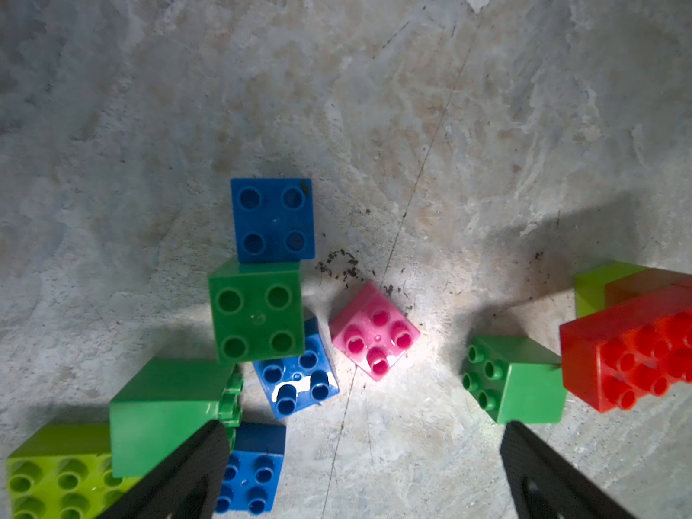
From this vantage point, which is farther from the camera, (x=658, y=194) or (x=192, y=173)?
(x=658, y=194)

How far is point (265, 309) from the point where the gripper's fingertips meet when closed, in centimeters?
5.2

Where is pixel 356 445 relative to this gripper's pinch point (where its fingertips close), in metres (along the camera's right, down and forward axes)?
(0.001, 0.052, 0.078)

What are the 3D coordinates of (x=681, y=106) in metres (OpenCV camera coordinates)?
(0.199, -0.085, 0.161)

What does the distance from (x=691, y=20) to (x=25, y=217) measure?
13.62 inches

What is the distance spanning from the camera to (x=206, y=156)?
0.445 ft

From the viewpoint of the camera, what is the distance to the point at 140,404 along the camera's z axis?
119 millimetres

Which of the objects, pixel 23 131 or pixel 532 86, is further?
pixel 532 86

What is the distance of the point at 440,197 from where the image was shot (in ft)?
0.503

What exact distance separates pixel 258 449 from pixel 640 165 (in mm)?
261

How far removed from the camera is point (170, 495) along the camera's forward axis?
0.068 metres

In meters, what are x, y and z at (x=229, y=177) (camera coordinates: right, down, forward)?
(-0.053, -0.035, 0.138)

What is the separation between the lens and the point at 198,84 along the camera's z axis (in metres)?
0.130

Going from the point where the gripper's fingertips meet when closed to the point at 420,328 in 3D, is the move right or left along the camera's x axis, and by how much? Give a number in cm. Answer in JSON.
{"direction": "right", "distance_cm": 3.7}

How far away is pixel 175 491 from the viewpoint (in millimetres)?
69

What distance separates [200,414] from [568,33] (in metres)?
0.246

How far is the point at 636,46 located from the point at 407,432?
245 mm

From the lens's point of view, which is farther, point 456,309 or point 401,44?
point 456,309

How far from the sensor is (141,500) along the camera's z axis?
63 millimetres

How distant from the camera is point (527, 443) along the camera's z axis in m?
0.075

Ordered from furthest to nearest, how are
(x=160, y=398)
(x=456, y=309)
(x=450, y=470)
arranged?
(x=450, y=470), (x=456, y=309), (x=160, y=398)

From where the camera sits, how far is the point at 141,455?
12.1 cm

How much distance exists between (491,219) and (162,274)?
0.558ft

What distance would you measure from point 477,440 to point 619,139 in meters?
0.193

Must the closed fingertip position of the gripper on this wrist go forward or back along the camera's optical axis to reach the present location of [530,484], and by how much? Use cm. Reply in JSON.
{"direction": "back", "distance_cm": 2.1}

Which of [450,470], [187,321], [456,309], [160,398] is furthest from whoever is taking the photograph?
[450,470]

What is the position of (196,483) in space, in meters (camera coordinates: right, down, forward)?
(-0.039, 0.055, 0.078)
